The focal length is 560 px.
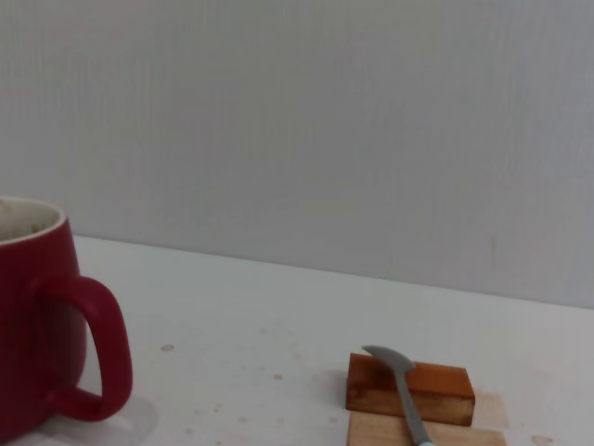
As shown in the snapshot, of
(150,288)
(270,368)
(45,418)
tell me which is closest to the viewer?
(45,418)

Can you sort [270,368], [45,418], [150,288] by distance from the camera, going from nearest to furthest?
[45,418]
[270,368]
[150,288]

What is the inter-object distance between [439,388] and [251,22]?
10.99 inches

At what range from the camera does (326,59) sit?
40.2 cm

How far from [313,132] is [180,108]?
4.17 inches

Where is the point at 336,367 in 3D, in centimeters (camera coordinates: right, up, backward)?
(1.8, -8.0, -31.4)

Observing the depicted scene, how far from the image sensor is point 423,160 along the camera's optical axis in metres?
0.413

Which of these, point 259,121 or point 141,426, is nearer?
point 141,426

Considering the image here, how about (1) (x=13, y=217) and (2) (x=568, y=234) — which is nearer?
(1) (x=13, y=217)

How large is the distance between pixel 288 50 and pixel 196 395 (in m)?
0.248

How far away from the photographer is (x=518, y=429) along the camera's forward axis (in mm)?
274

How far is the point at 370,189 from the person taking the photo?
42.8 centimetres

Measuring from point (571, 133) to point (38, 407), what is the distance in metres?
0.357

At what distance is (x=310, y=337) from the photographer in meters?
0.347

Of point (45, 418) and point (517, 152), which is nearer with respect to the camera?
point (45, 418)

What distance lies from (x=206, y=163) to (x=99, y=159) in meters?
0.093

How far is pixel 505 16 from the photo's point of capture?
1.220ft

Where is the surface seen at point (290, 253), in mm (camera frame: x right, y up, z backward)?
(-11, -24, -460)

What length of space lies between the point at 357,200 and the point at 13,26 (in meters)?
0.302

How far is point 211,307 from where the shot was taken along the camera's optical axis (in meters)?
0.376

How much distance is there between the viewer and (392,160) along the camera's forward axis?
0.418m

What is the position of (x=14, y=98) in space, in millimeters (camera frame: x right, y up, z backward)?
(-237, 103, -466)

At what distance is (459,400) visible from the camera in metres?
0.263
